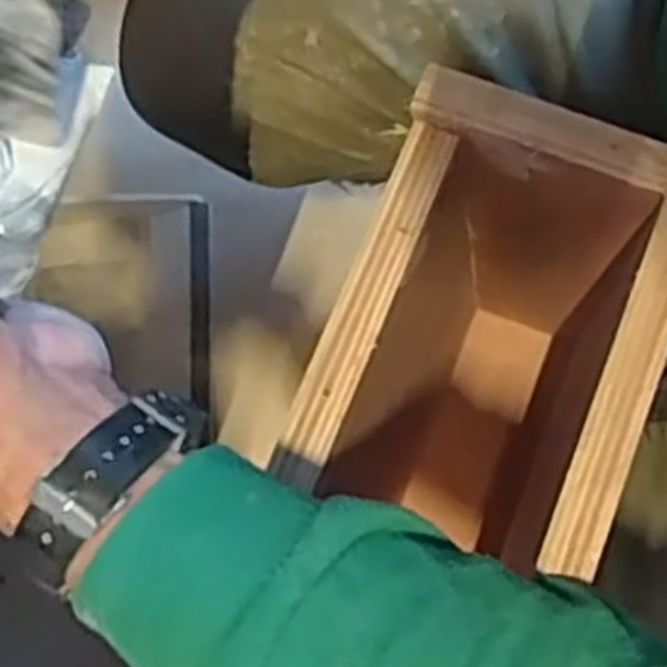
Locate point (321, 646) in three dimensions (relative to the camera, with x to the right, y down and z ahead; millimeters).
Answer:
(-2, 84, 299)

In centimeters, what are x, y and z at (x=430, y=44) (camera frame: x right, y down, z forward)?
(5.0, -15.2, 52.8)

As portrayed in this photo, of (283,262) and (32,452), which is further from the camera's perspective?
(283,262)

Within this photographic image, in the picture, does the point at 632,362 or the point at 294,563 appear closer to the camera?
the point at 294,563

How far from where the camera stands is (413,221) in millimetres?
399

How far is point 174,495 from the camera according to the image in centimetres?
32.3

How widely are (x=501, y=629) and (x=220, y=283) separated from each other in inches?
23.72

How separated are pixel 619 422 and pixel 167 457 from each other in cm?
15.1

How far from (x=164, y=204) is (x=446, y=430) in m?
0.304

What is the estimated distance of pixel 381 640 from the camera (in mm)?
300

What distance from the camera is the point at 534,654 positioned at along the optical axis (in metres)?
0.305

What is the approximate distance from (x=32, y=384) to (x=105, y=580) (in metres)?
0.062

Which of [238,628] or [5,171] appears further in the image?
[5,171]

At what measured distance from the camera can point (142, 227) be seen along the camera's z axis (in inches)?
35.06

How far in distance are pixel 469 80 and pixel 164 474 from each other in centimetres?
17.8

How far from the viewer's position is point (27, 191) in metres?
0.358

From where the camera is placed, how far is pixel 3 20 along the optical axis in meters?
0.330

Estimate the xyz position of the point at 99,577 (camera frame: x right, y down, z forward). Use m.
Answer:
(-0.063, 0.066, 0.312)

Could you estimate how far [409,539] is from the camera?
0.336 m

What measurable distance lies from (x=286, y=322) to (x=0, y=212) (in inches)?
20.53

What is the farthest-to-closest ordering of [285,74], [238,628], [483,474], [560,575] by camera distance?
[483,474] > [285,74] > [560,575] > [238,628]

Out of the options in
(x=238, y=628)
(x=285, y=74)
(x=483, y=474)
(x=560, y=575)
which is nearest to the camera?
(x=238, y=628)

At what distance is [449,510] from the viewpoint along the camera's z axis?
799 mm
